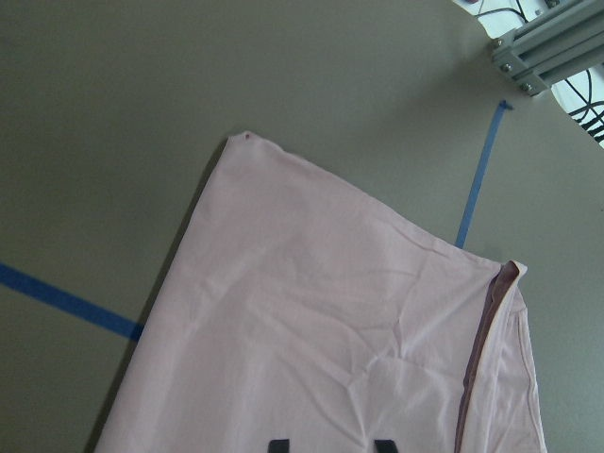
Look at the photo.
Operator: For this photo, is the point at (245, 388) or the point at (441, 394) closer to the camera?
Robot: the point at (245, 388)
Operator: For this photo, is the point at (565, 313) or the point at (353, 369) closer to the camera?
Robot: the point at (353, 369)
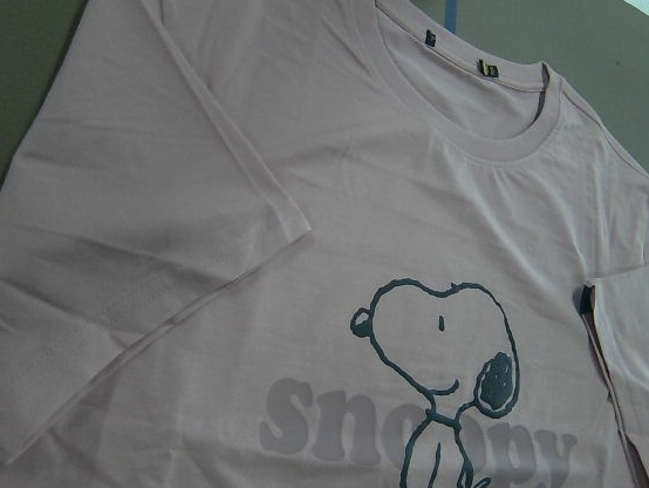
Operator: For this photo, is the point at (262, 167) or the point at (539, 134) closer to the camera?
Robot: the point at (262, 167)
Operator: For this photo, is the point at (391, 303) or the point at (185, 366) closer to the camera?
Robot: the point at (185, 366)
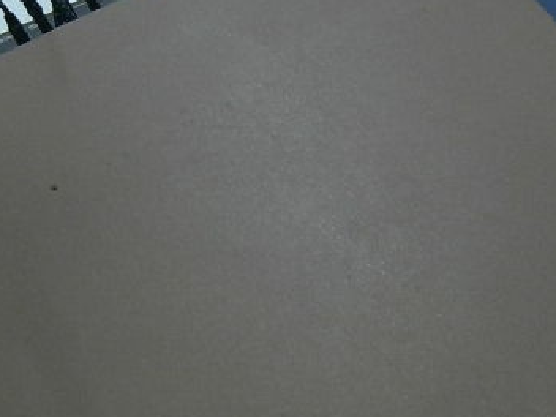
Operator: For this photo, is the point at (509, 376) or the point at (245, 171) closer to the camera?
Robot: the point at (509, 376)
